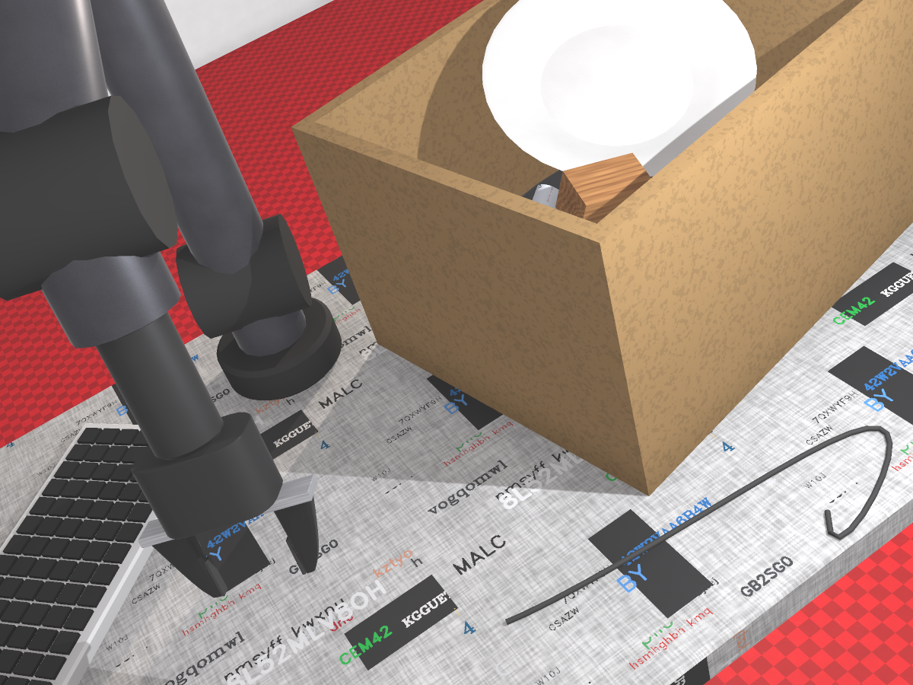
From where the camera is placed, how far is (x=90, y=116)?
49.2 centimetres

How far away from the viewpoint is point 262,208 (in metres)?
2.967

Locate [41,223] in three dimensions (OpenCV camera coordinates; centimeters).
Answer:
(-19.6, -5.6, 48.8)

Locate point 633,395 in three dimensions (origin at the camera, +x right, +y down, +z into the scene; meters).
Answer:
(0.111, 0.033, 0.650)

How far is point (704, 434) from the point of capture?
28.88 inches

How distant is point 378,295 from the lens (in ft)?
2.755

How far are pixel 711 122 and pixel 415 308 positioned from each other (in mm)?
259

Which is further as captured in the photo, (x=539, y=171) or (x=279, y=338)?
(x=539, y=171)

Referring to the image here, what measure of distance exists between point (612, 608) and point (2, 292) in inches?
15.80

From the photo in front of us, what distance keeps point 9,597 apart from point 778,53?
0.763m

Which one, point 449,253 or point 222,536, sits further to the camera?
point 222,536

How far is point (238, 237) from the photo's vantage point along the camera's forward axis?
0.804 metres

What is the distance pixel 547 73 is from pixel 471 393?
10.01 inches

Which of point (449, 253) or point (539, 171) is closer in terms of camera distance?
point (449, 253)

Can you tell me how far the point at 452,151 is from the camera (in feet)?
2.846

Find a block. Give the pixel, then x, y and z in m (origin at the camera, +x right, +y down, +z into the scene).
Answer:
[599,186], at (0.092, -0.100, 0.666)

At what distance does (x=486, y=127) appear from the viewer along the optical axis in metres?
0.885

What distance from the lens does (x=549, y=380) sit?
71.3 cm
